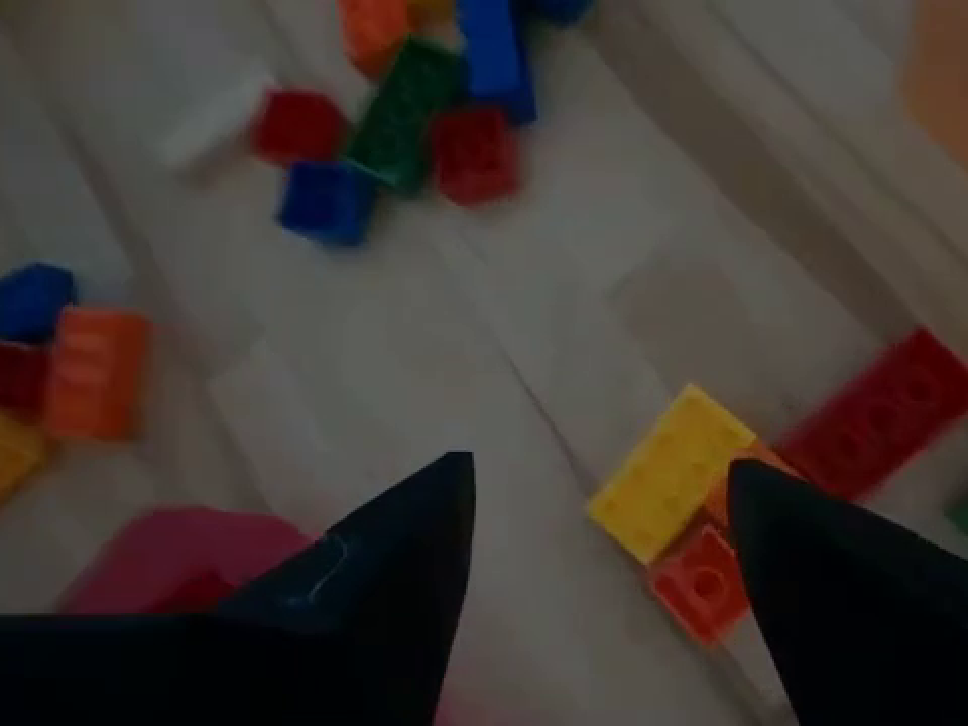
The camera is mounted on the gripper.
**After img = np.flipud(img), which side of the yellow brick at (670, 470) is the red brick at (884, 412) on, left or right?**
right

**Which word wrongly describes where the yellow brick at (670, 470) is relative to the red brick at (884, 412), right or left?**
right

